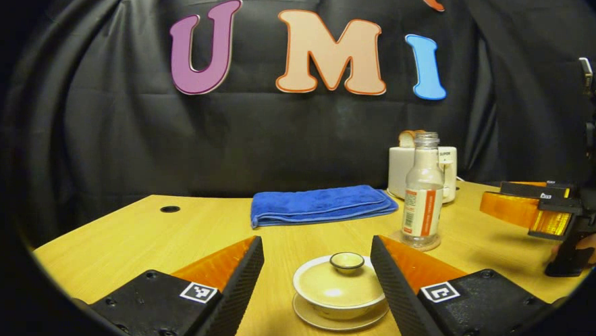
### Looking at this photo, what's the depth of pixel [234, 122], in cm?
58.0

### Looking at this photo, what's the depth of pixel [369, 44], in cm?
57.0

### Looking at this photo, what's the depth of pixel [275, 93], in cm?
57.3

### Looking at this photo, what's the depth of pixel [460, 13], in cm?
54.6

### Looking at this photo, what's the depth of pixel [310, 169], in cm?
63.1

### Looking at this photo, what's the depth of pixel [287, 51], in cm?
54.5

